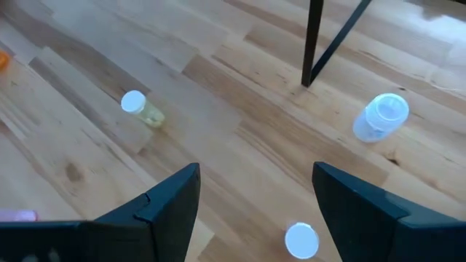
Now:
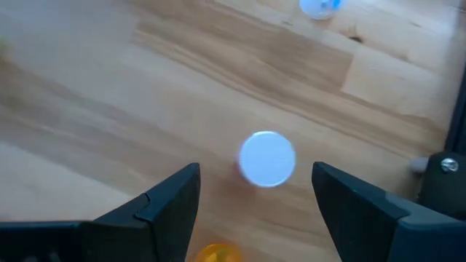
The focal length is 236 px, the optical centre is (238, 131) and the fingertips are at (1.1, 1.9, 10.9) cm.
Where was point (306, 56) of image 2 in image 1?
[350, 166]
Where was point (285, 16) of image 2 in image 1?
[341, 135]
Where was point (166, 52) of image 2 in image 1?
[253, 144]
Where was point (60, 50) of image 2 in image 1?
[193, 128]
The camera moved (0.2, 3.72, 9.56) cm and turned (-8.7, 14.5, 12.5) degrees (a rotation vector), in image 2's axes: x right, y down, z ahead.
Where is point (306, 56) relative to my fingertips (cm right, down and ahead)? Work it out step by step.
Same point in image 1: (350, 166)
Lens distortion: small
Corrected for the turn = (350, 166) rotated by (8.7, -14.5, -12.5) degrees = (284, 112)
Disparity in y = 112 - 56 = 56 px
Pixels from centre = 112 - 131 = -19 px
Depth = (focal length * move down - pixels from centre * move ahead) / disparity = (236 * 3.72 - (-19) * 9.56) / 56 = (877.92 - (-181.64)) / 56 = 1059.56 / 56 = 18.9 cm
Right of the camera = (x - centre x) * depth / focal length = (306 - 238) * 18.9 / 236 = 5.4 cm
Down from the camera = (y - centre y) * depth / focal length = (56 - 131) * 18.9 / 236 = -6.0 cm
From the fingertips = (right, down, depth) - fingertips = (5.4, -6.0, 18.9) - (1.1, 1.9, 10.9) = (4.3, -7.9, 8.0) cm
Between the fingers? no
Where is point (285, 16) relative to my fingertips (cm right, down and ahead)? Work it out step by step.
Same point in image 1: (341, 135)
Lens distortion: small
Corrected for the turn = (341, 135) rotated by (8.7, -14.5, -12.5) degrees = (272, 85)
Disparity in y = 85 - 16 = 69 px
Pixels from centre = 85 - 131 = -46 px
Depth = (focal length * move down - pixels from centre * move ahead) / disparity = (236 * 3.72 - (-46) * 9.56) / 69 = (877.92 - (-439.76)) / 69 = 1317.68 / 69 = 19.1 cm
Right of the camera = (x - centre x) * depth / focal length = (285 - 238) * 19.1 / 236 = 3.8 cm
Down from the camera = (y - centre y) * depth / focal length = (16 - 131) * 19.1 / 236 = -9.3 cm
From the fingertips = (right, down, depth) - fingertips = (3.8, -9.3, 19.1) - (1.1, 1.9, 10.9) = (2.7, -11.2, 8.2) cm
Between the fingers? no
